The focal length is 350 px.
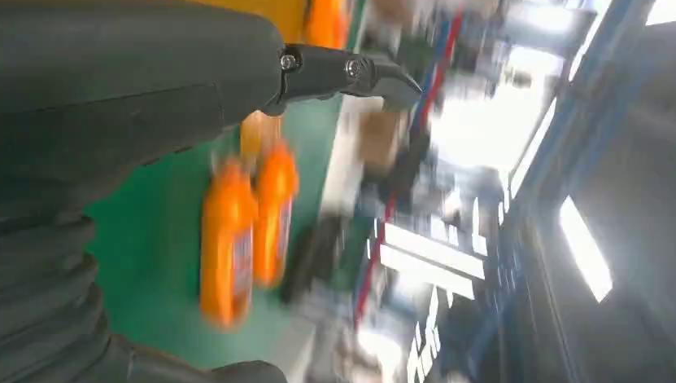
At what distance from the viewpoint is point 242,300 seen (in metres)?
0.561

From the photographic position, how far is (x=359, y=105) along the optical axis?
3.554 ft

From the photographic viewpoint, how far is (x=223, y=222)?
0.463m

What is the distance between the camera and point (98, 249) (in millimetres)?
328

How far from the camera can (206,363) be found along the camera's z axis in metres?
0.654
